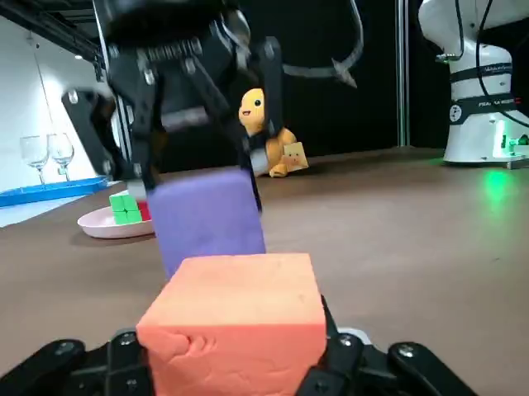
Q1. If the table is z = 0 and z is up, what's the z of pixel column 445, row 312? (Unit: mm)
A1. 0 millimeters

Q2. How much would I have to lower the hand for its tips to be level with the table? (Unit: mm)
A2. 42 millimeters

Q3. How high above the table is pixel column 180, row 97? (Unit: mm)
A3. 153 millimeters

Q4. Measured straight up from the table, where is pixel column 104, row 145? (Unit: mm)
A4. 126 millimeters

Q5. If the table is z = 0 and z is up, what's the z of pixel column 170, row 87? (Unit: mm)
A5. 160 millimeters

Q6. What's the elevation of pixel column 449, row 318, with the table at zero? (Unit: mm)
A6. 0 millimeters

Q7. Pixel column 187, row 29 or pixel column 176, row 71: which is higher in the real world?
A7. pixel column 187, row 29

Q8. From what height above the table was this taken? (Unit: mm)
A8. 125 millimeters

